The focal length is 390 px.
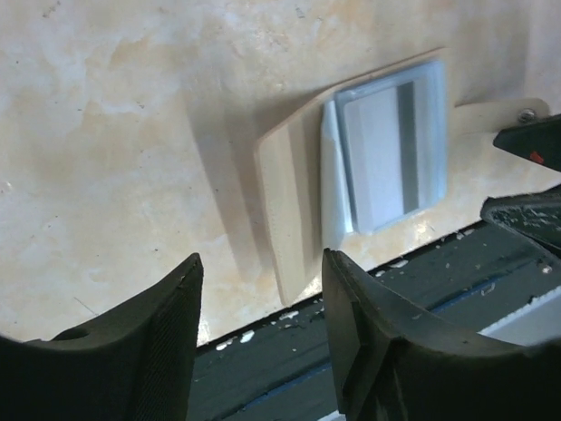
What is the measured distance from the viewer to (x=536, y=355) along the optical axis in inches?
1.49

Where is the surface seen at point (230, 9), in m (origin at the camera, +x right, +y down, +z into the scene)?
(-0.024, -0.096, 0.185)

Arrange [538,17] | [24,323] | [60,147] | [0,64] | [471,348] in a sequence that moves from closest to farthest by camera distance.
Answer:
[471,348] → [0,64] → [60,147] → [24,323] → [538,17]

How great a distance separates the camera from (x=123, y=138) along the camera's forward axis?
18.7 centimetres

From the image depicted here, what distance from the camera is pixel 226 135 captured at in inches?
8.16

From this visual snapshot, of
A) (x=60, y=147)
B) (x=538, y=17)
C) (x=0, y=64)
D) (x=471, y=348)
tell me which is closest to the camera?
(x=471, y=348)

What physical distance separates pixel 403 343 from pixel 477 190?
0.27 meters

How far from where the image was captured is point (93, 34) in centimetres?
16.6

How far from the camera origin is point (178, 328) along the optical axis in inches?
3.68

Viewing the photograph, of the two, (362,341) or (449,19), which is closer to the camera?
(362,341)

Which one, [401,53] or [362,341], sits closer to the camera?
[362,341]

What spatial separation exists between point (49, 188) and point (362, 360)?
16.5 centimetres

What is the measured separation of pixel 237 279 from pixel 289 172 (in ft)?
0.27

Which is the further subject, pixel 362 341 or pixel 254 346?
pixel 254 346

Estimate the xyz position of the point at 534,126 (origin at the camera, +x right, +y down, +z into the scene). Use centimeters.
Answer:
(15.5, -5.1, 24.3)

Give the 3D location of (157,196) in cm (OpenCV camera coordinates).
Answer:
(-6.5, -0.7, 20.5)

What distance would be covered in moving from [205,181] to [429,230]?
0.18 meters

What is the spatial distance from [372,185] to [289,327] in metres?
0.12

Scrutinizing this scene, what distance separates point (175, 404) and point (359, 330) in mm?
48

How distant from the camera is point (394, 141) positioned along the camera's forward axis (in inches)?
9.37

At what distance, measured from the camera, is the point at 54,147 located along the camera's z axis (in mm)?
176

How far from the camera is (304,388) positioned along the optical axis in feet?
0.99

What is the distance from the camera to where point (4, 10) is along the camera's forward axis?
151 millimetres
